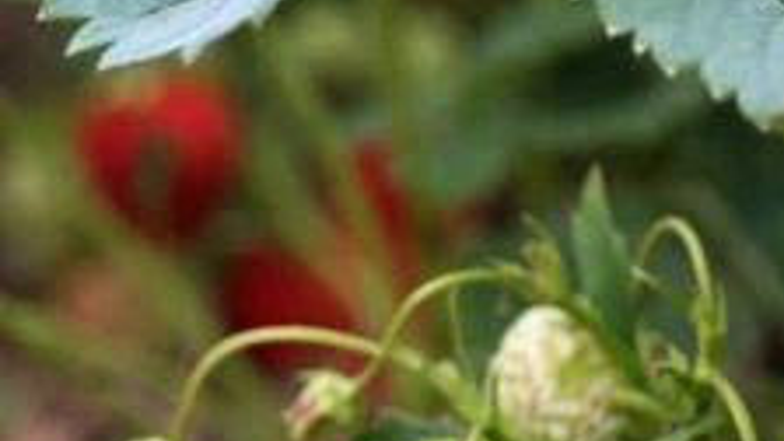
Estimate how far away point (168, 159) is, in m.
0.786
